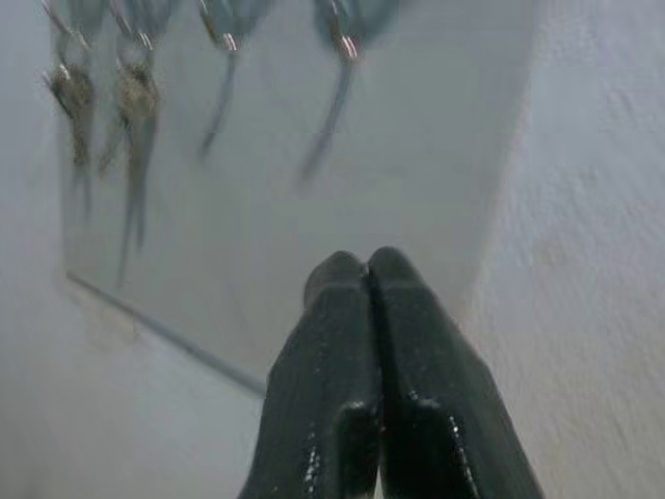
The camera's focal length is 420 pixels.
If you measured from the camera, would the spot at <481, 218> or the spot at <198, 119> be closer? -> The spot at <481, 218>.
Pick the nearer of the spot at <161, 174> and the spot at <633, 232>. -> The spot at <633, 232>.
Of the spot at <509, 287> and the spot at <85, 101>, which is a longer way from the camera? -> The spot at <85, 101>.
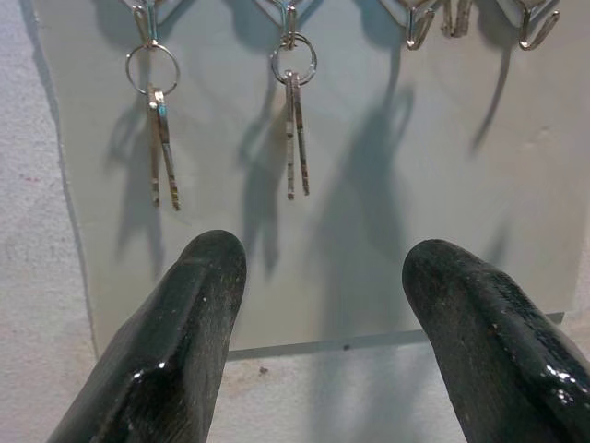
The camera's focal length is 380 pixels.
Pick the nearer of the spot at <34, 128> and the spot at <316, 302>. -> The spot at <34, 128>.
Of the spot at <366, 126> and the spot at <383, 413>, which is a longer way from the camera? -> The spot at <383, 413>.
